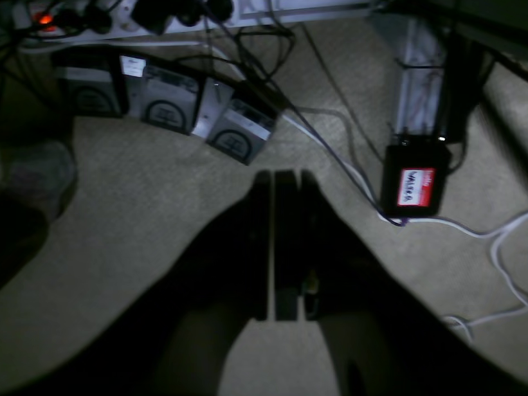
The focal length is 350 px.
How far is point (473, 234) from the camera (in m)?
0.79
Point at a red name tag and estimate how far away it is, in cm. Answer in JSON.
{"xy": [417, 182], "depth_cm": 59.1}
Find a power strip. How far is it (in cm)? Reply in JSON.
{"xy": [119, 8], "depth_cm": 44.4}
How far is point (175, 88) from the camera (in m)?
0.55
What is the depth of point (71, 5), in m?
0.45
